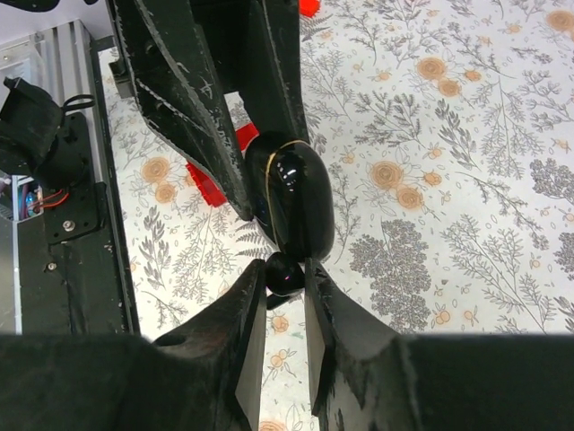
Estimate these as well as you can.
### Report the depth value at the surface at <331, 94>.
54.1 centimetres

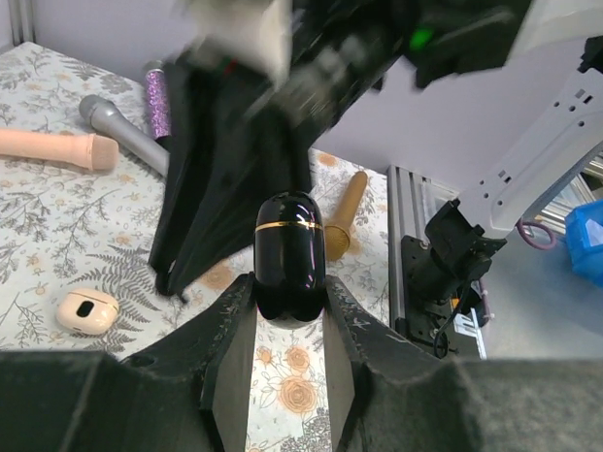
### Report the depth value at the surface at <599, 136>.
41.3 centimetres

